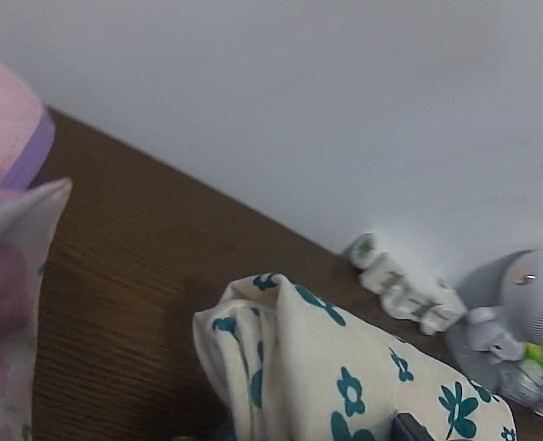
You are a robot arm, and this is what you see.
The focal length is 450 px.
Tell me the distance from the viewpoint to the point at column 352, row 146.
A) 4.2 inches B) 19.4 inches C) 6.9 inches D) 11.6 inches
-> D)
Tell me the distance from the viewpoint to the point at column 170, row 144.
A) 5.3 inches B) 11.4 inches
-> B)
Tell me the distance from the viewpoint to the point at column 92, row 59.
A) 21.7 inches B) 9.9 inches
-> B)
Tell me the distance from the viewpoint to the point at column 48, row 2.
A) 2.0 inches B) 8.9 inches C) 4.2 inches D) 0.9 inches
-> B)
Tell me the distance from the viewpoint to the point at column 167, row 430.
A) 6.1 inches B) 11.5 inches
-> A)
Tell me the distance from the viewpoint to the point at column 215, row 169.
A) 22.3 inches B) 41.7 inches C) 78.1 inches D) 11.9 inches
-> D)
